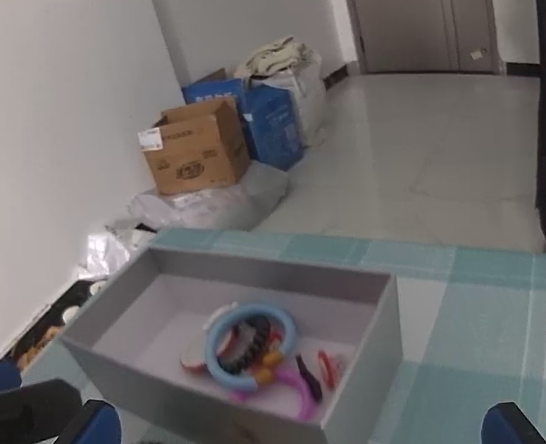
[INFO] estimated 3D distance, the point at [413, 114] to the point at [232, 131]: 93 cm.
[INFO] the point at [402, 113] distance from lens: 182 cm.
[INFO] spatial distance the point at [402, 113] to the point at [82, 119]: 131 cm.
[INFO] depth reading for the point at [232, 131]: 124 cm.
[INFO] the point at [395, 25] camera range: 228 cm.
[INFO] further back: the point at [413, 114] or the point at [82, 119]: The point at [413, 114].
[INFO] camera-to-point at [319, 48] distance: 226 cm.
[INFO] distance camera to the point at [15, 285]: 99 cm.
